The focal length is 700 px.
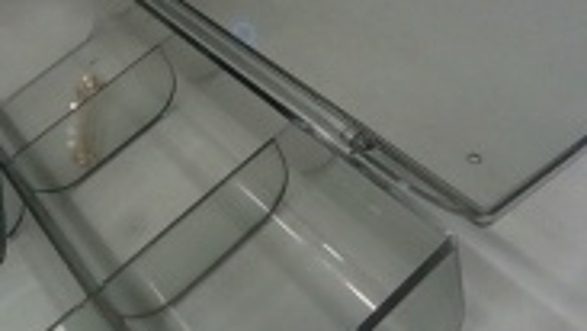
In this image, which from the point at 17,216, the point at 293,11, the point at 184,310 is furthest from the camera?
the point at 293,11

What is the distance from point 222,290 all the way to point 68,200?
6.4 centimetres

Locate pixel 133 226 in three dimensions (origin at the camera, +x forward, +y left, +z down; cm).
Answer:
(20.6, 4.7, 1.7)

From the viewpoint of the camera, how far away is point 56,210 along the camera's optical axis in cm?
21.7

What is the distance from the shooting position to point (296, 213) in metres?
0.20

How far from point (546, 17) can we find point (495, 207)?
0.09 m

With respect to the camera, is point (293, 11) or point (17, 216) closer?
point (17, 216)

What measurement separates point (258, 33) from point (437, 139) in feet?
0.26

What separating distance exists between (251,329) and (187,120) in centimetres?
7.6

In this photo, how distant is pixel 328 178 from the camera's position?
0.20 meters

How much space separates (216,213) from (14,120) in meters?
0.10

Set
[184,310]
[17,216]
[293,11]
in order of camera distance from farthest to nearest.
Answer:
[293,11]
[17,216]
[184,310]

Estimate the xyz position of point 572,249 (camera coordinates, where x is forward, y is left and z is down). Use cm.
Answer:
(17.0, -6.6, 1.9)

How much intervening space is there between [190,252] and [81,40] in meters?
0.11

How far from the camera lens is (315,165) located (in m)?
0.20

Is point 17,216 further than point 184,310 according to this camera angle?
Yes

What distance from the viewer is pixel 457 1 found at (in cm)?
22.6

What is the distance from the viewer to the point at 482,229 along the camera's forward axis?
0.586 feet

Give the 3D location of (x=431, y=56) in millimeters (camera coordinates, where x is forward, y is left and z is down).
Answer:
(216, -43, -34)

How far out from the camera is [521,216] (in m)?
0.18

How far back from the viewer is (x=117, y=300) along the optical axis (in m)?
0.19

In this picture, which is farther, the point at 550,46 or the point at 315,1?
the point at 315,1

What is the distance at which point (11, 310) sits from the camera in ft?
0.66
